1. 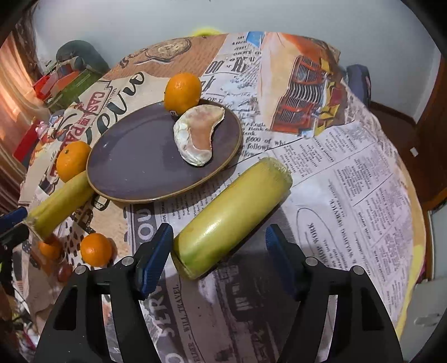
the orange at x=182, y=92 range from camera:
19.1 cm
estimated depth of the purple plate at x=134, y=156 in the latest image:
19.2 cm
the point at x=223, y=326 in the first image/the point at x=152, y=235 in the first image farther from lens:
the point at x=152, y=235 in the first image
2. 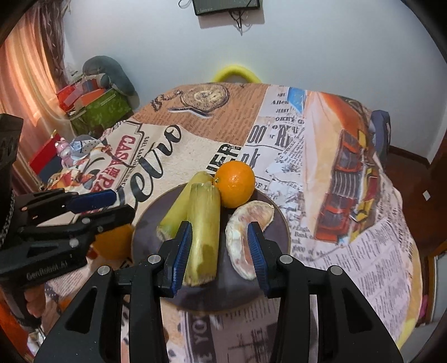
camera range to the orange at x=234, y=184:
20.6 cm
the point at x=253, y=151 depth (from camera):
31.2 cm
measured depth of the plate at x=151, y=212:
22.7 cm
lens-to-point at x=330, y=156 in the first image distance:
15.3 cm
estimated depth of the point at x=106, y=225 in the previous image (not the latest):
15.4 cm
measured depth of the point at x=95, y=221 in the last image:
10.6 cm
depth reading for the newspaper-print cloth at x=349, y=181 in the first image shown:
13.6 cm
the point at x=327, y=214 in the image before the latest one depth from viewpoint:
12.8 cm
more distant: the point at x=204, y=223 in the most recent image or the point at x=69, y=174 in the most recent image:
the point at x=69, y=174 in the most recent image
